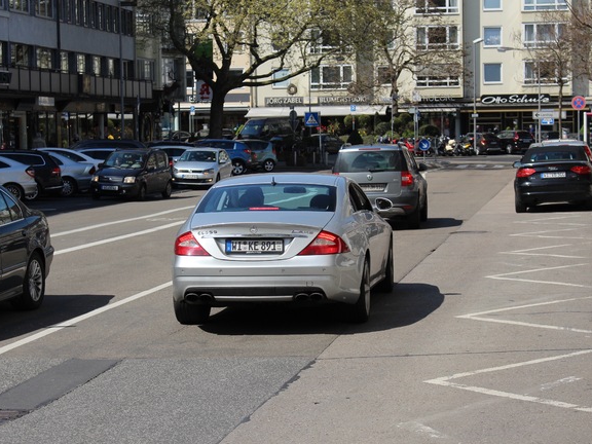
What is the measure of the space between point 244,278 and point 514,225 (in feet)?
45.3

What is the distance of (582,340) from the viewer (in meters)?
10.1

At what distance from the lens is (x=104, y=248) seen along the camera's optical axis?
65.4 feet

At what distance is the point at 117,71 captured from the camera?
7103 centimetres

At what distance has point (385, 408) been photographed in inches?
301

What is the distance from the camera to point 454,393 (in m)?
8.05

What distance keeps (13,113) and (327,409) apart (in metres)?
51.8

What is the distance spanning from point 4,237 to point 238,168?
4166cm

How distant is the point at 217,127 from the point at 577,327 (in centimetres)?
5189

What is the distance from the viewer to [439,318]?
1160 cm

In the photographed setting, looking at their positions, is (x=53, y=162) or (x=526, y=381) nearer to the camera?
(x=526, y=381)

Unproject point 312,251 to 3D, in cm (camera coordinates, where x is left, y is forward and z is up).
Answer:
(-15, 1052, -26)

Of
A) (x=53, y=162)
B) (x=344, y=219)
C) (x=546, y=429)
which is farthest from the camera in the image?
(x=53, y=162)

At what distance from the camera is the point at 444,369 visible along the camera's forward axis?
891cm

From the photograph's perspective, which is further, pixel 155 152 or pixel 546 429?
pixel 155 152

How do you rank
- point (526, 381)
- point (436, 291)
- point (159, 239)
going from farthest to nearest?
point (159, 239) > point (436, 291) > point (526, 381)

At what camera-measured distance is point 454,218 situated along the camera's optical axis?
85.3 feet

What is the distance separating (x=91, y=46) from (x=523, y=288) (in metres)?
55.6

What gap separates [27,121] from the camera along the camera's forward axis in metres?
58.9

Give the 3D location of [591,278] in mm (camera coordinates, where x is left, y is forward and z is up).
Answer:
(-3652, 14662, -692)

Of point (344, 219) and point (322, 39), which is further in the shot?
point (322, 39)

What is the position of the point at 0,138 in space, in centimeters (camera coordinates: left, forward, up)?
(1365, 5488, 387)

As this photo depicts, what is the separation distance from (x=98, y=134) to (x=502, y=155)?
87.4 feet
